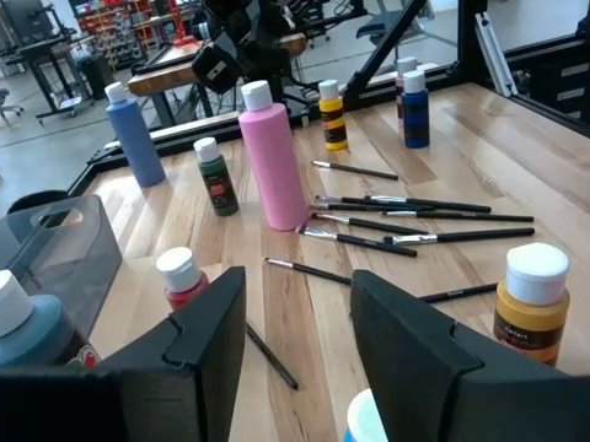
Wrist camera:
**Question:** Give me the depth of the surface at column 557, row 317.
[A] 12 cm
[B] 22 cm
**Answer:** B

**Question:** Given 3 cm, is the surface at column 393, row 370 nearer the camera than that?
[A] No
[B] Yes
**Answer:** A

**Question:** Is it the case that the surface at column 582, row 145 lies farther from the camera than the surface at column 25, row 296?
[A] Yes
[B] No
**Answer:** A

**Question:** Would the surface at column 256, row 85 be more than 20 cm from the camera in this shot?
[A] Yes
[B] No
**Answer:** A

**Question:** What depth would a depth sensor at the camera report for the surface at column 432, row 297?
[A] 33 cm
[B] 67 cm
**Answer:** A

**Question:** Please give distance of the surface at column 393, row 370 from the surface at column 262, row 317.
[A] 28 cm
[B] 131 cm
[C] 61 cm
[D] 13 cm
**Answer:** A

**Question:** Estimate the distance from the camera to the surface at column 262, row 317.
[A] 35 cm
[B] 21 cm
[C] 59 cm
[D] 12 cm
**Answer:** A

